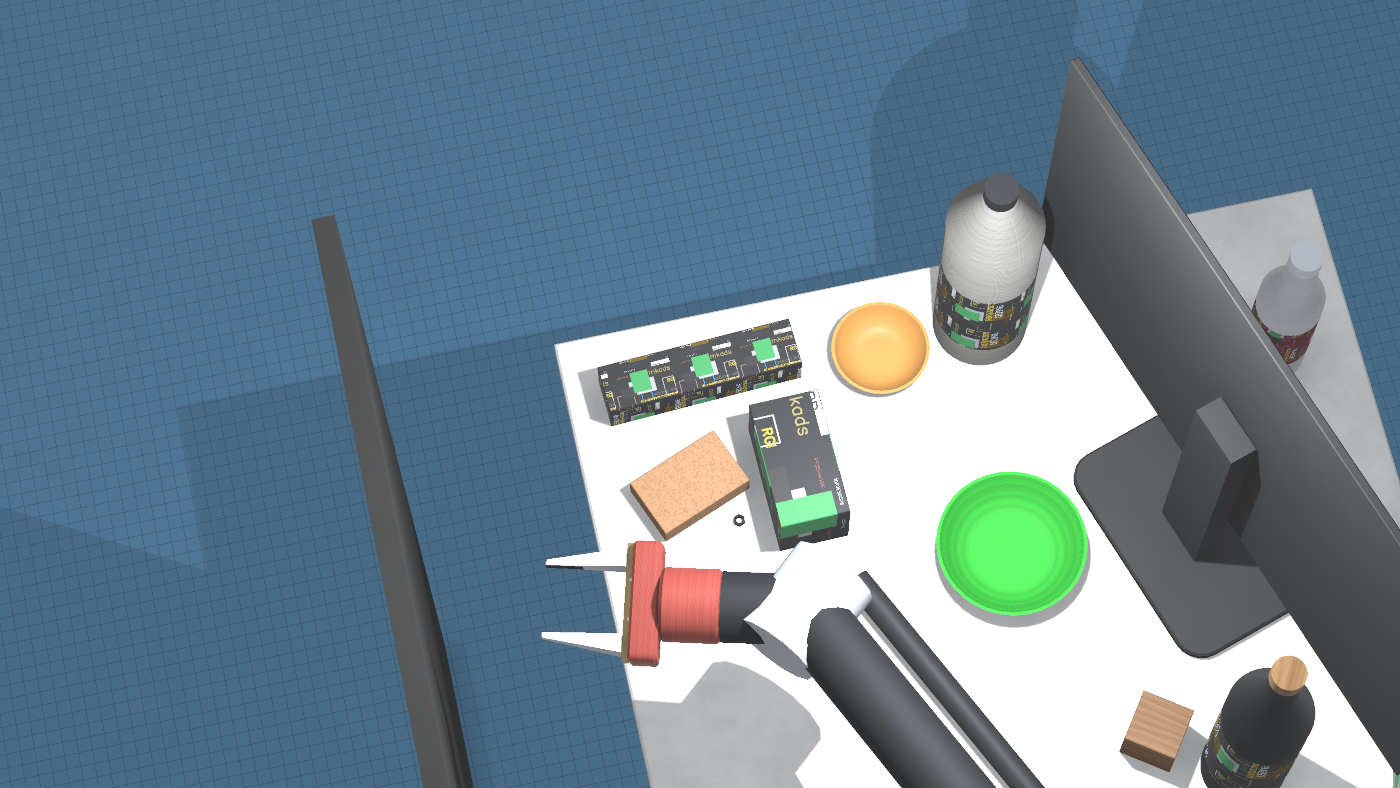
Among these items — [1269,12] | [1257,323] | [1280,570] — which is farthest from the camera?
[1269,12]

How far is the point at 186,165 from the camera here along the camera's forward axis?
453.3 centimetres

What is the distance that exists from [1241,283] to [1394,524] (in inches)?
23.49

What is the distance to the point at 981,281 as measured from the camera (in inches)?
129.19

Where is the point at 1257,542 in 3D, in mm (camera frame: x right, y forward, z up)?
(491, 3279, -131)

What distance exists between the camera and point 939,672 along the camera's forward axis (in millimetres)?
3343

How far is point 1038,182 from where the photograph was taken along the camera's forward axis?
14.812 ft

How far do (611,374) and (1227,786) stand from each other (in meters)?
0.67

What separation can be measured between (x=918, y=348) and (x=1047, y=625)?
0.945 ft

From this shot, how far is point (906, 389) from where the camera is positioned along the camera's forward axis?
346.4cm

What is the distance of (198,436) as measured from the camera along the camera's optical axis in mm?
4410

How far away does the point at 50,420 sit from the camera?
173.97 inches

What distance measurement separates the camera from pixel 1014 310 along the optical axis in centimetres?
336.0

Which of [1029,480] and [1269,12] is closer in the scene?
[1029,480]

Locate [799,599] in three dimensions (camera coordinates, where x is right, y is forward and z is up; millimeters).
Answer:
(83, 3119, -172)

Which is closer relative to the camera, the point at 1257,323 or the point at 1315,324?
the point at 1257,323

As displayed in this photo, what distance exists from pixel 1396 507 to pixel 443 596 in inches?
51.96
